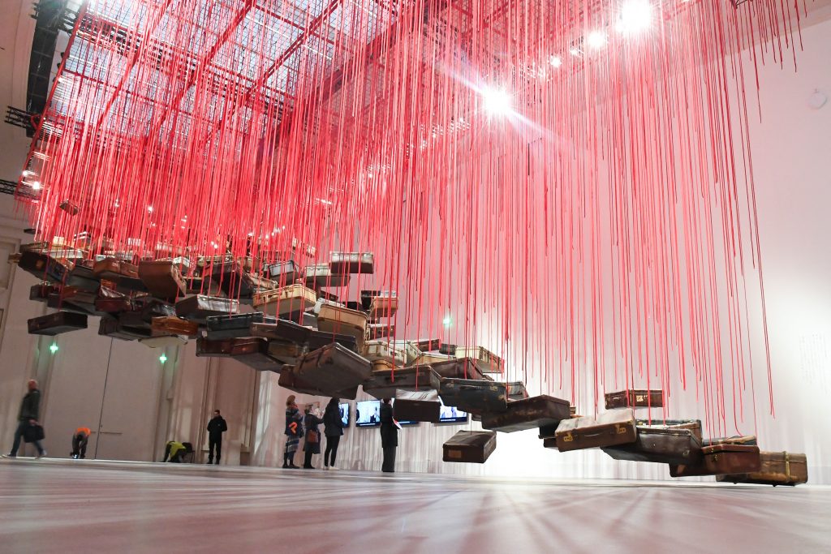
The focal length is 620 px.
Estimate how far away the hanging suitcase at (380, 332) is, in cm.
664.1
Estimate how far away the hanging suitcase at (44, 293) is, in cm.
732.4
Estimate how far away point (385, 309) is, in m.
6.852
